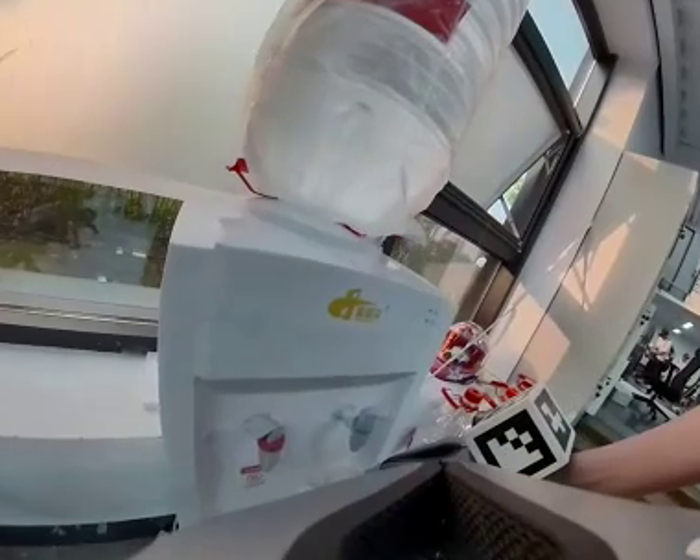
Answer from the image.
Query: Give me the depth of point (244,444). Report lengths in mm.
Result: 261 mm
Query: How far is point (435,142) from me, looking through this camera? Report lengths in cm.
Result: 26.6 cm
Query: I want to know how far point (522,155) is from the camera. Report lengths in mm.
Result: 1212 mm
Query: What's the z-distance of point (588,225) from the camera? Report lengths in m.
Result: 1.054 m
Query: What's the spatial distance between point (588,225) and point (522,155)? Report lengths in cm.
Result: 49.4 cm
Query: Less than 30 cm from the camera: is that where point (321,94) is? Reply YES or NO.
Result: YES
